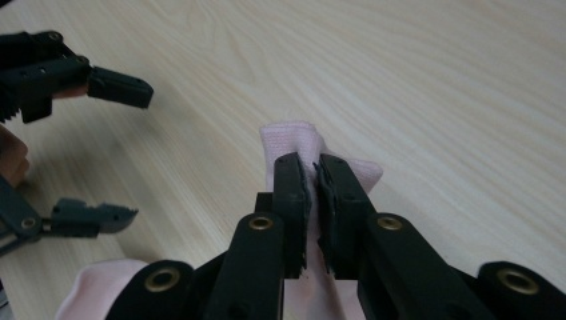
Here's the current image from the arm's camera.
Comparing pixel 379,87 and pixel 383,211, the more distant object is pixel 379,87.
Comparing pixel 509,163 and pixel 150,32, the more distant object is pixel 150,32.
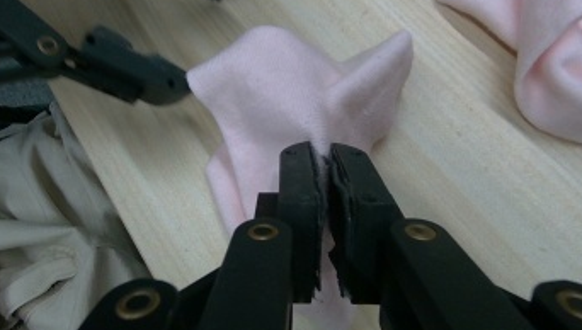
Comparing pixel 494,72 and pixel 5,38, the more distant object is pixel 494,72.
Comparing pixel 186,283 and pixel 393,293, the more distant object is pixel 186,283.
